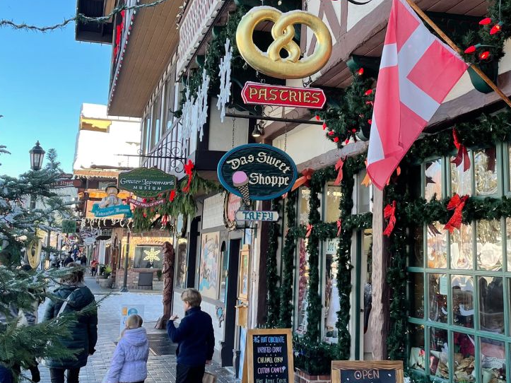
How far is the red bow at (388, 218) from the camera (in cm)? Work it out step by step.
Endpoints: (389, 203), (389, 236)
Real size ≈ 32.4 cm
Size in the image = 236 - 203 = 33 px
Focal length ≈ 500 px
Depth = focal length × real size / size in the image = 500 × 32.4 / 33 = 490.9 cm
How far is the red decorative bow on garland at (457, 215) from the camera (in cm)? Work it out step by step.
Endpoints: (459, 195), (450, 232)
Real size ≈ 31.5 cm
Size in the image = √((459 - 450)² + (232 - 195)²) = 38 px
Depth = focal length × real size / size in the image = 500 × 31.5 / 38 = 414.5 cm
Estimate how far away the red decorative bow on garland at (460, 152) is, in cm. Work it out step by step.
Endpoints: (453, 128), (465, 171)
Real size ≈ 38.2 cm
Size in the image = √((465 - 453)² + (171 - 128)²) = 45 px
Depth = focal length × real size / size in the image = 500 × 38.2 / 45 = 424.4 cm
